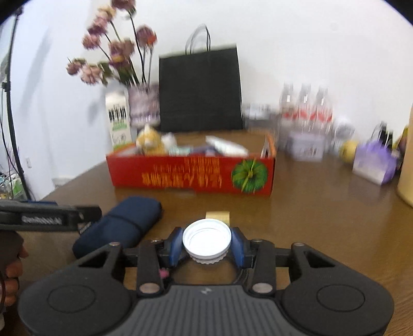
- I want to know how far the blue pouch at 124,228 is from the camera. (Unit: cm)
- Somewhere near 20.6 cm.
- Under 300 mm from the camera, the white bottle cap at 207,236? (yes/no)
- yes
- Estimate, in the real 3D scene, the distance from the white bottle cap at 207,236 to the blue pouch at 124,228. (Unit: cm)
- My estimate is 12.4 cm.
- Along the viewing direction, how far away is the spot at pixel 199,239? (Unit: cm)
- 12.7 cm or so.
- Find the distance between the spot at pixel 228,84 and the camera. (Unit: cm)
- The spot at pixel 228,84 sits about 47.7 cm away.
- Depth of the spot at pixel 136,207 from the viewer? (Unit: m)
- Its depth is about 0.249 m.
